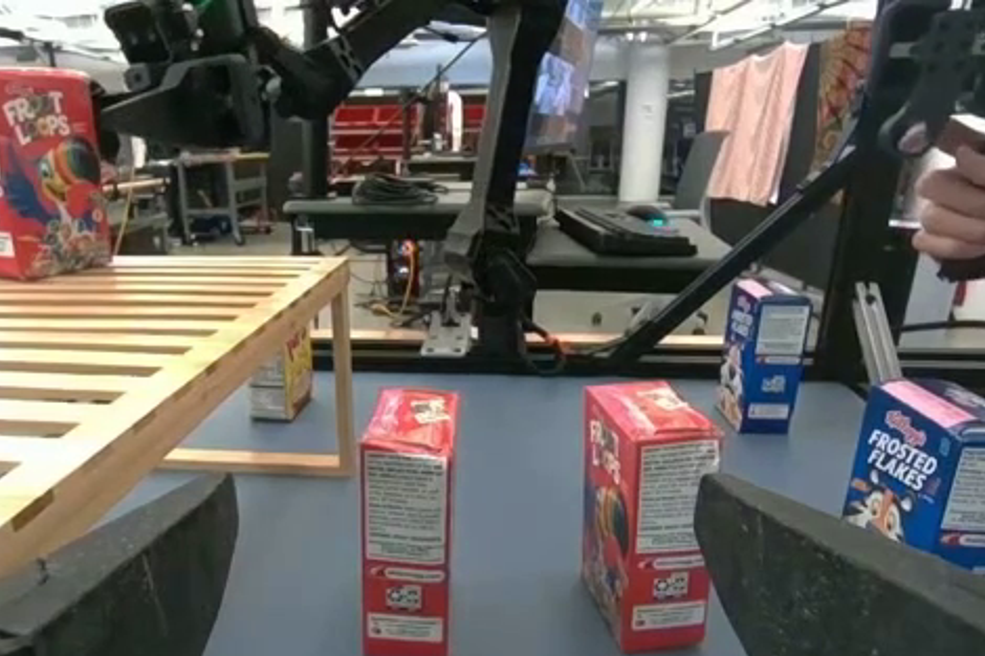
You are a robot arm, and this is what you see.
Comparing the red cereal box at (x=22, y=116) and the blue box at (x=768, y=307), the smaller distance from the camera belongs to the red cereal box.
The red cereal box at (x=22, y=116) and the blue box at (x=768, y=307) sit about 556 millimeters from each other.
